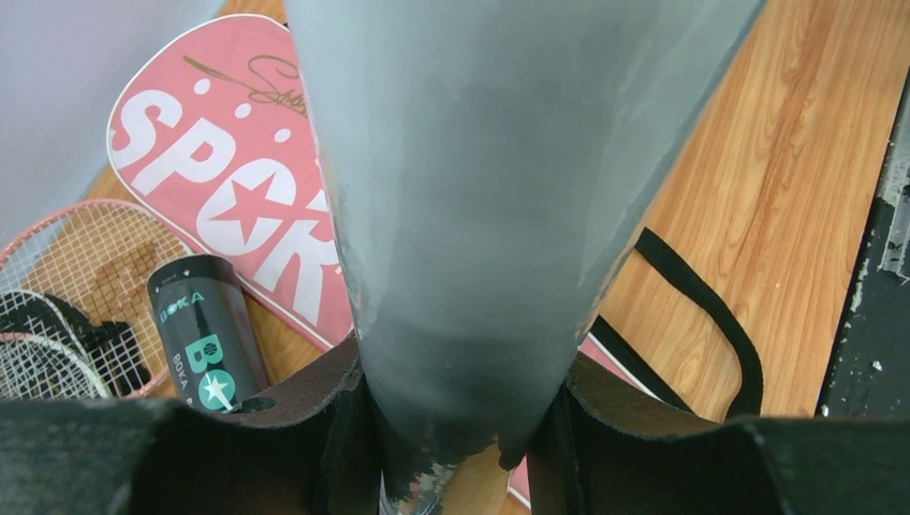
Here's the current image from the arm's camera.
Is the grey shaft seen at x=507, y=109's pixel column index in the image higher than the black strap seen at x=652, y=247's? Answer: no
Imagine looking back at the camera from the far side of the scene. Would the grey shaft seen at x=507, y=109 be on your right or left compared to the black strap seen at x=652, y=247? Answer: right
